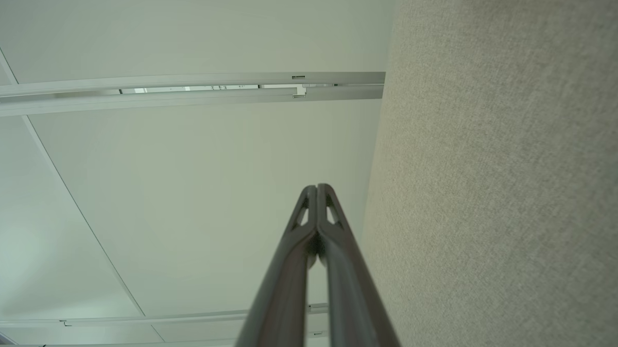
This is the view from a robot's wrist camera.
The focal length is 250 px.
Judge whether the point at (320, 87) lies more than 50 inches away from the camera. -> no
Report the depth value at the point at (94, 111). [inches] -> Close to 24.6 inches.
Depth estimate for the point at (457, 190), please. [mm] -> Estimated at 191 millimetres.
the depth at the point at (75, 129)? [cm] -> That's 63.8 centimetres.
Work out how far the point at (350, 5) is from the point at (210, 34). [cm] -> ~32.7 centimetres
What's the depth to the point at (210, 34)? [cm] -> The depth is 57.3 centimetres.
